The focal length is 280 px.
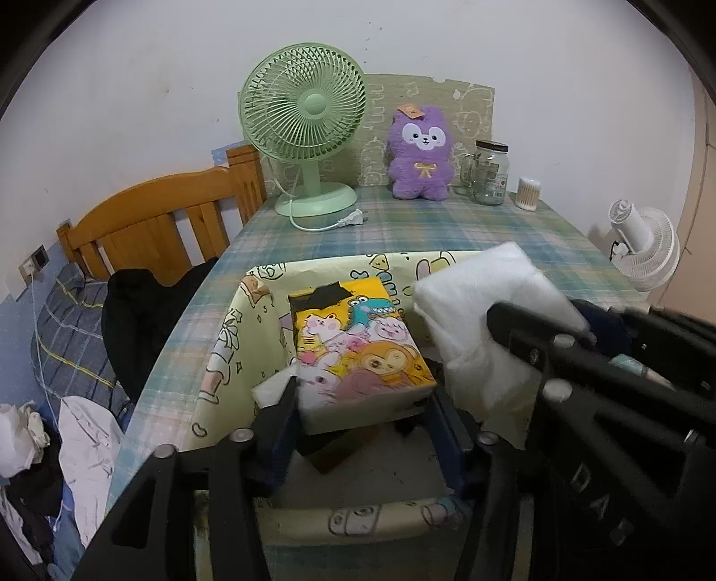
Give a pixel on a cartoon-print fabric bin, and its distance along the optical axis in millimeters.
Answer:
(223, 344), 126 millimeters

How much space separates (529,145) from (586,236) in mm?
399

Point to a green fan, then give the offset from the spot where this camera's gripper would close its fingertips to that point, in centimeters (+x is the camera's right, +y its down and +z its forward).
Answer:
(304, 120), offset (-8.6, -32.4, 20.6)

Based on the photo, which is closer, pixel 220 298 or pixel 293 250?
pixel 220 298

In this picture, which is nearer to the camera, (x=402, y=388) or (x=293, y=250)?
(x=402, y=388)

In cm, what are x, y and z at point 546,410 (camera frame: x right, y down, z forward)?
(4.1, 2.2, 4.8)

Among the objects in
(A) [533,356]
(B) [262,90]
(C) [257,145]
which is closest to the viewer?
(A) [533,356]

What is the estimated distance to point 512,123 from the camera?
48.3 centimetres

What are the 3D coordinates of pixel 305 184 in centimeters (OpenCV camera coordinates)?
(-11.3, -25.9, 50.9)

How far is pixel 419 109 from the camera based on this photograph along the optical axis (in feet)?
1.555

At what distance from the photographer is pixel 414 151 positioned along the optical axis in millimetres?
478

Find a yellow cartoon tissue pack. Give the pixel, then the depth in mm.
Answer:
(358,344), 110 mm

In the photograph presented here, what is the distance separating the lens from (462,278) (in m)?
0.130

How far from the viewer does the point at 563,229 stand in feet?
1.486

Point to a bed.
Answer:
(66,340)

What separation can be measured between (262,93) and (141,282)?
1.891ft

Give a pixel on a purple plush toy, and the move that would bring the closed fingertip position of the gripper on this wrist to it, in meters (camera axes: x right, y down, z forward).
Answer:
(420, 151), offset (0.118, -0.356, 0.344)

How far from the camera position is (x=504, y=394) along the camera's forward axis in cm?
11.2

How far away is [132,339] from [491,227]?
81.7 centimetres

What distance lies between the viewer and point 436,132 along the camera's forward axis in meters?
0.468

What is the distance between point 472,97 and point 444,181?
9.70 inches

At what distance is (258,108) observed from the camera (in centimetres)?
30.7
